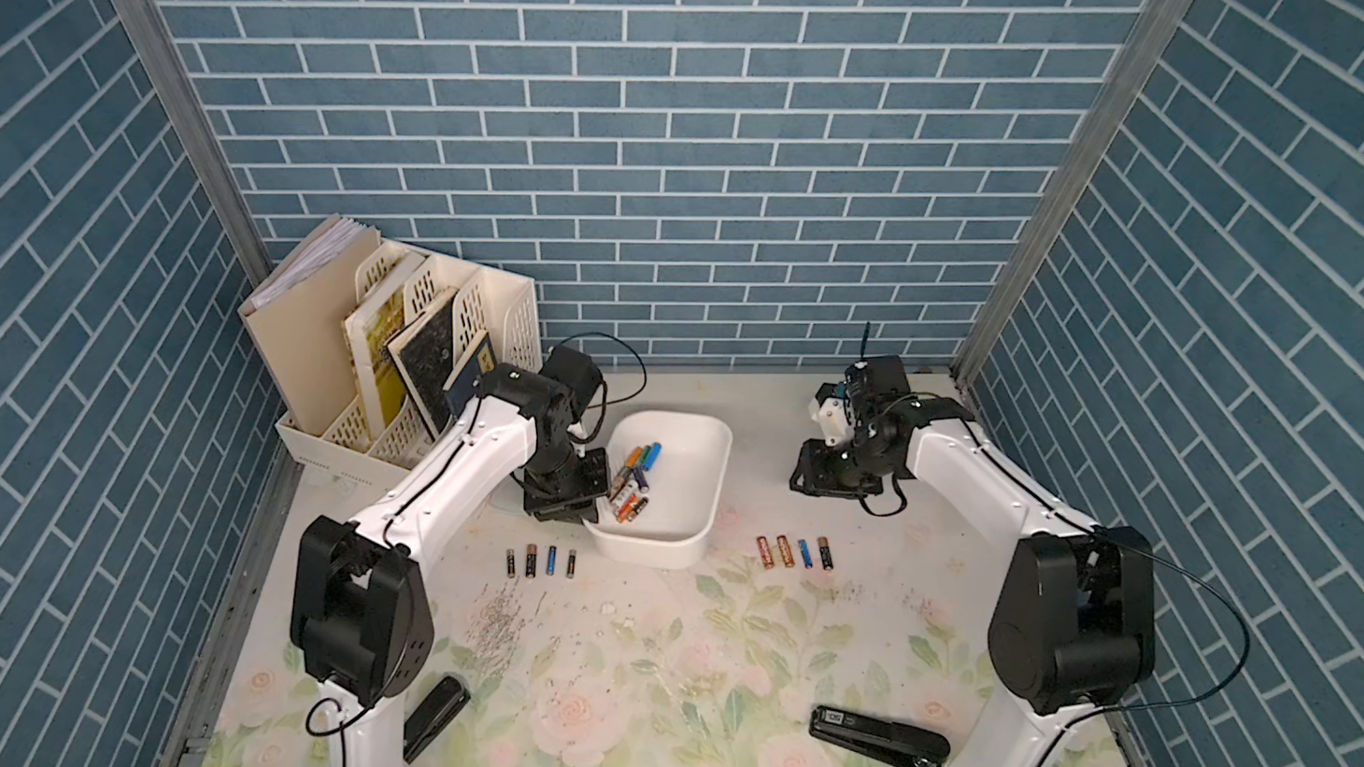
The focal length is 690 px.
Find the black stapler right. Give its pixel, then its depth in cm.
(922, 749), 79.4 cm
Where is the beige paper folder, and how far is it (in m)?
(297, 316), 0.912 m
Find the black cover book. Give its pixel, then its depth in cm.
(422, 353), 99.5 cm
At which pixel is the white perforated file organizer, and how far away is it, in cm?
(377, 424), 105.6 cm
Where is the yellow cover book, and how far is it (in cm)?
(367, 331), 91.6 cm
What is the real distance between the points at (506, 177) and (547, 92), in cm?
14.0
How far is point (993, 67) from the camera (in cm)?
87.3
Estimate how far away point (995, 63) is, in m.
0.87
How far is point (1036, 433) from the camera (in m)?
1.08
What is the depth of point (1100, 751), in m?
0.83
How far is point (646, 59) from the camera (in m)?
0.86
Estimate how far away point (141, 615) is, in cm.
82.7
